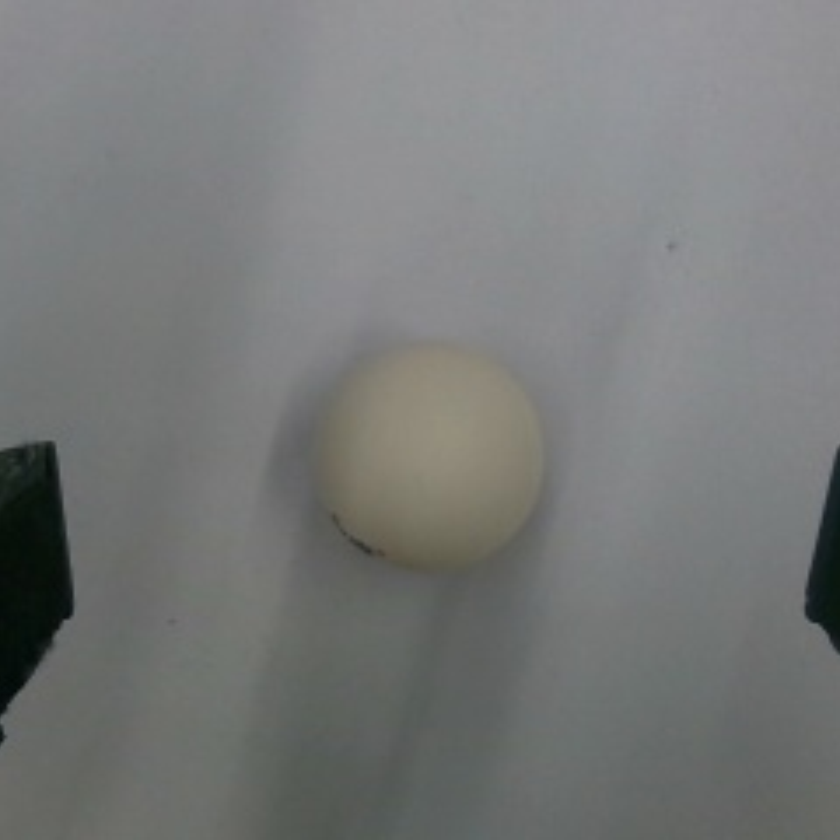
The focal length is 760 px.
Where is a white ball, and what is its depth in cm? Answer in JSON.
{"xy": [428, 435], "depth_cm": 12.2}
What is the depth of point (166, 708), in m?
0.169
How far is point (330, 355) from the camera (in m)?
0.162
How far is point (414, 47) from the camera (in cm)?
15.7
